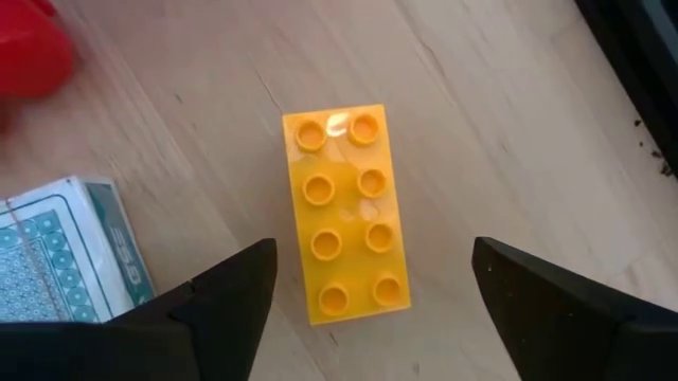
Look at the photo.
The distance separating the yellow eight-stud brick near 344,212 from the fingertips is 1.7 cm.
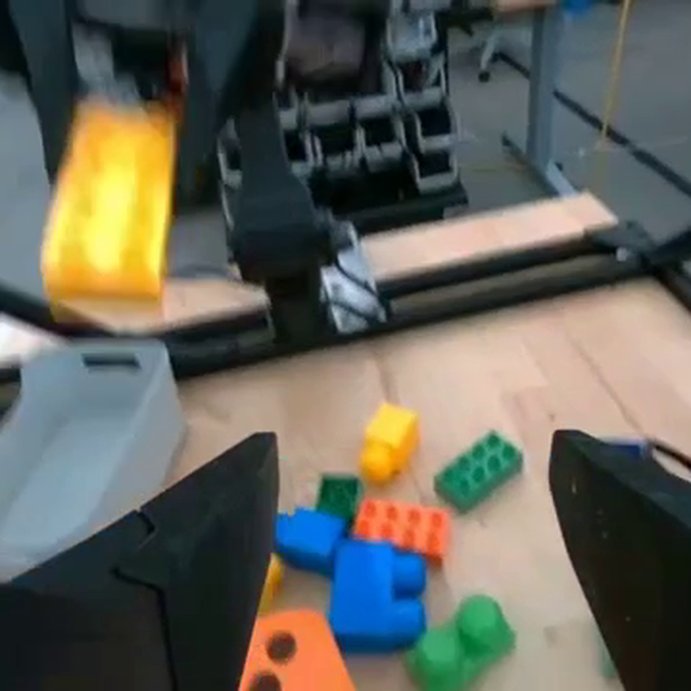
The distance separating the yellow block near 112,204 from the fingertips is 11.5 cm.
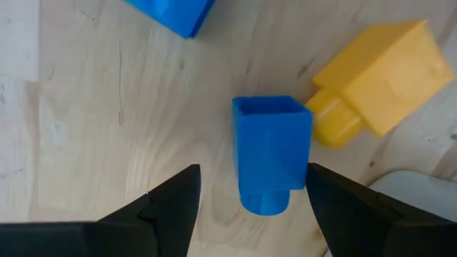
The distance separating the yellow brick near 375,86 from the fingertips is 6.2 cm.
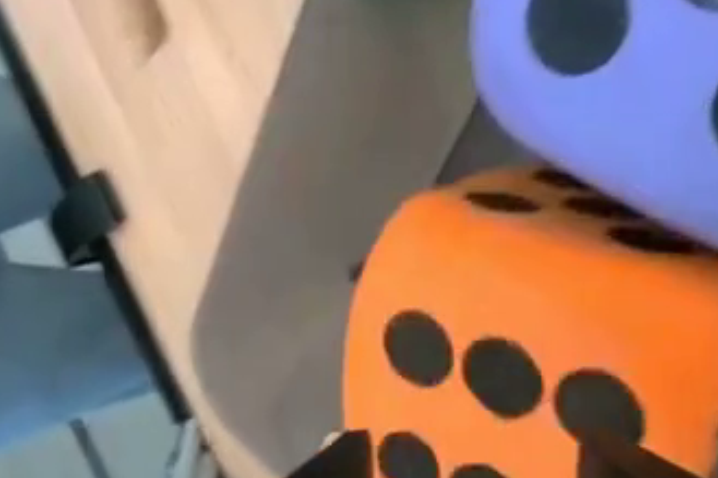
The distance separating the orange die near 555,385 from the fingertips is 2.9 cm.
